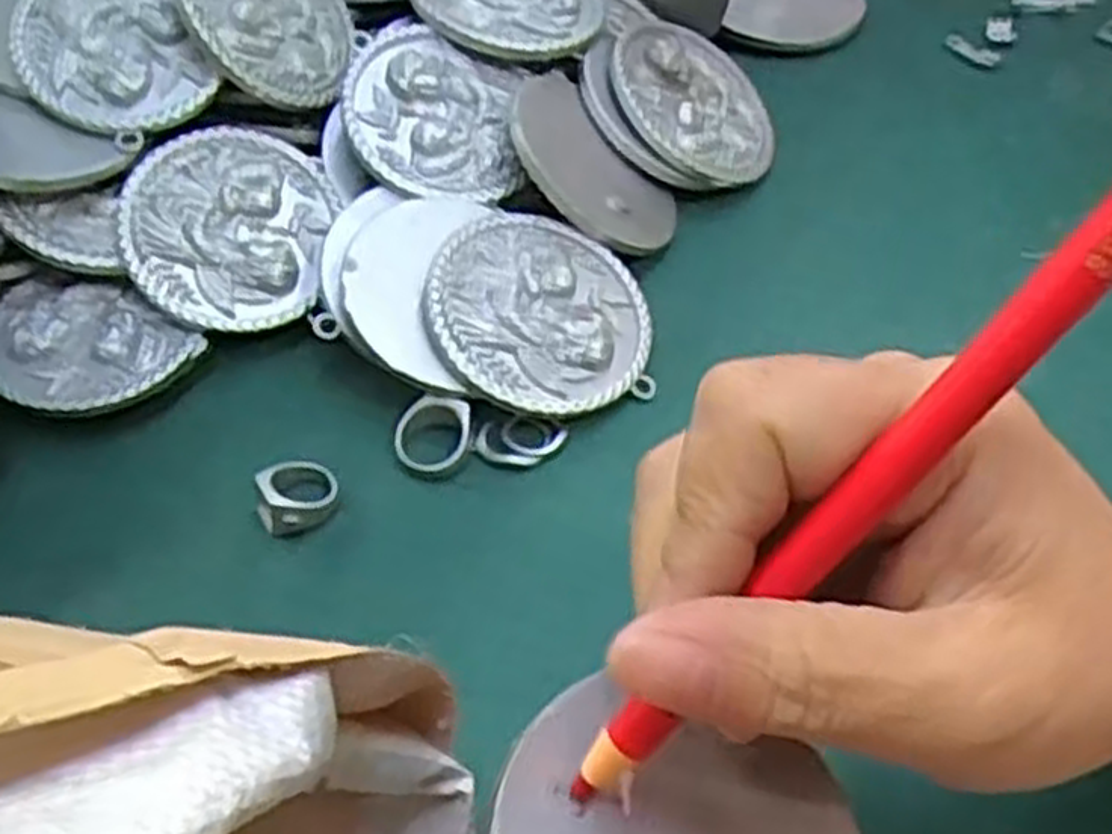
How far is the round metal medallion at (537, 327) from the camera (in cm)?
37.0
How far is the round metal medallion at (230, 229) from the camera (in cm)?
39.1
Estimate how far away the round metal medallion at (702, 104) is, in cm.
43.4
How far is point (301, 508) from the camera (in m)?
0.338
